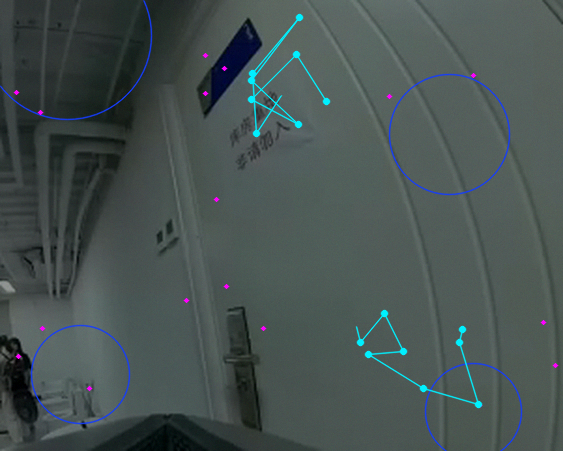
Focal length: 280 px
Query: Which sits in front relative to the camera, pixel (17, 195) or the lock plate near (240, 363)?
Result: The lock plate near (240, 363).
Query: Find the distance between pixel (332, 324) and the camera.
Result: 51.1 centimetres.
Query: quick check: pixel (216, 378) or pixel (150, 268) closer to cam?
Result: Pixel (216, 378).
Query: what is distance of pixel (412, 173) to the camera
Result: 43.8 centimetres.
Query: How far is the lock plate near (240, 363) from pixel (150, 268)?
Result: 68.6 centimetres.
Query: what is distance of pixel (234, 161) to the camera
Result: 72.1 centimetres.
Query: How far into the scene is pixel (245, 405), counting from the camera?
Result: 63.6 centimetres.
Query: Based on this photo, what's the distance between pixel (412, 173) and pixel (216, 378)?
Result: 69.4 centimetres.
